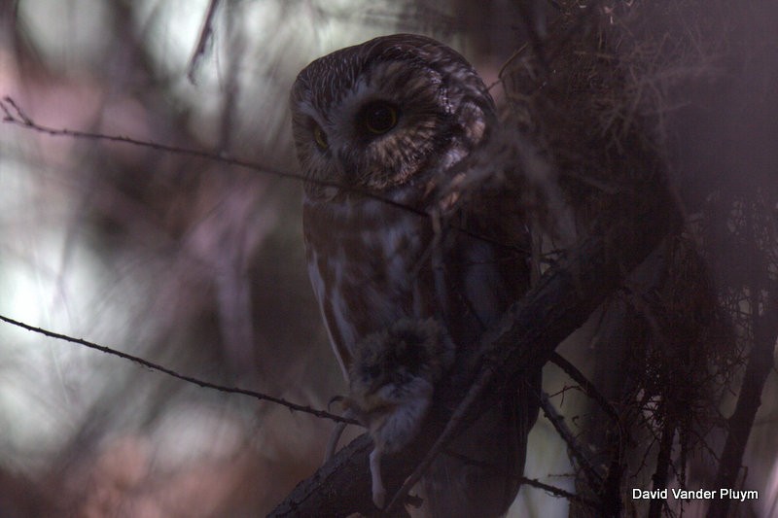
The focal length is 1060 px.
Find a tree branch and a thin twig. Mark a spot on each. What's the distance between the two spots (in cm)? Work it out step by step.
Tree branch: at (509, 345), depth ≈ 35.2 cm
Thin twig: at (443, 435), depth ≈ 33.9 cm
Difference across the image ≈ 3.6 cm
Depth difference = 35.2 - 33.9 = 1.3 cm
Total distance = √(difference across the image² + depth difference²) = √(3.6² + 1.3²) = 3.8 cm
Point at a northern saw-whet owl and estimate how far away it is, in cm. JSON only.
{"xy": [415, 252], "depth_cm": 42.7}
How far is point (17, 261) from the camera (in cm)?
51.7
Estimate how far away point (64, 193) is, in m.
0.52
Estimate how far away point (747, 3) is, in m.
0.32
